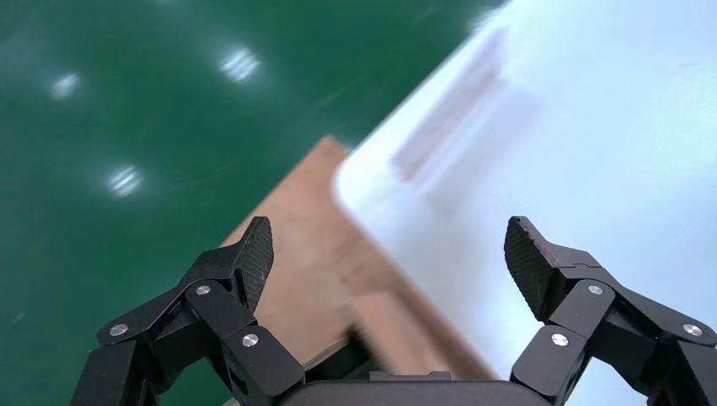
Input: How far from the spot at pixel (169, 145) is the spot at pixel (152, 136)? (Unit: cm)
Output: Best guess: 2.7 cm.
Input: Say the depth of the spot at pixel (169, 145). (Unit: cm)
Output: Looks like 46.1 cm.
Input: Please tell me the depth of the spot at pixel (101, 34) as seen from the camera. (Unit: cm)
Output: It's about 48.4 cm away.
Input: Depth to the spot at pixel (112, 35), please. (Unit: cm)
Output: About 48.3 cm.
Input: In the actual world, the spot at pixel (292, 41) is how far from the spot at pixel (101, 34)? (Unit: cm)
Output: Best guess: 25.7 cm.
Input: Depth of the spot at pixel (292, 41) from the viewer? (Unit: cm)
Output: I'd estimate 47.3 cm.
